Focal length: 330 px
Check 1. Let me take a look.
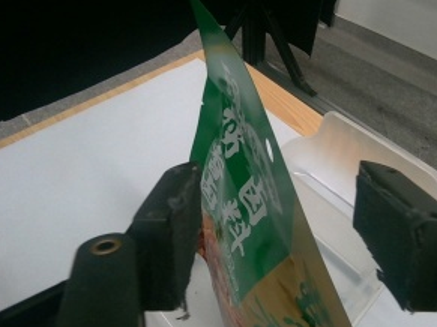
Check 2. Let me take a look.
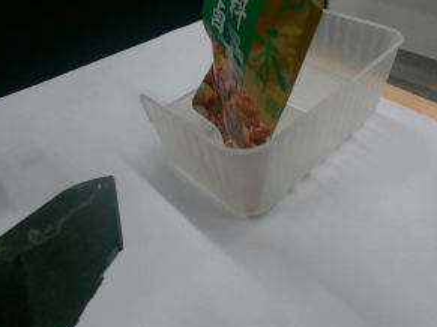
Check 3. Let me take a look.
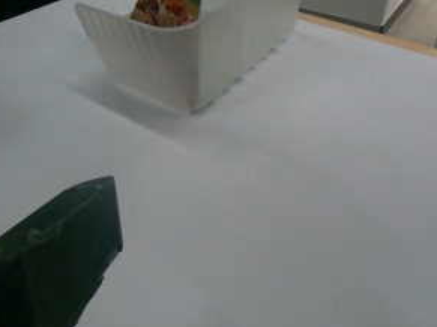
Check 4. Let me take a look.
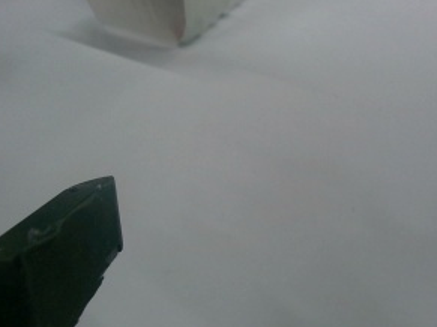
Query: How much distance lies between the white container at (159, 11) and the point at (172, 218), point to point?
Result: 19.7 centimetres
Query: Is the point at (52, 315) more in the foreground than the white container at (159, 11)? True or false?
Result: true
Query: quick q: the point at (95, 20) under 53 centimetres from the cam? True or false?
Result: true
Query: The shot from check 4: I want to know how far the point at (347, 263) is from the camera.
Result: 16.3 centimetres
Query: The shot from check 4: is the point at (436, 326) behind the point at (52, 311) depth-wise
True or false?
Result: true
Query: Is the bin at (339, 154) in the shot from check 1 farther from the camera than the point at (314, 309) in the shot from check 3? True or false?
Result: true
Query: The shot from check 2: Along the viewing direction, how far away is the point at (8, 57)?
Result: 93.0 centimetres
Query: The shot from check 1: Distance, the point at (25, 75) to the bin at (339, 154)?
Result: 104.4 centimetres
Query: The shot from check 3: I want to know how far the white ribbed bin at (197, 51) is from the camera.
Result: 27.2 centimetres
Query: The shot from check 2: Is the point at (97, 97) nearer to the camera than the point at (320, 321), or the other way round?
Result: the point at (320, 321)
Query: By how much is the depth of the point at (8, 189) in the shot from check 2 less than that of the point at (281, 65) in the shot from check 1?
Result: 124.3 centimetres
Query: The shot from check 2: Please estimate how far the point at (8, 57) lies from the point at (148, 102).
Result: 85.8 centimetres
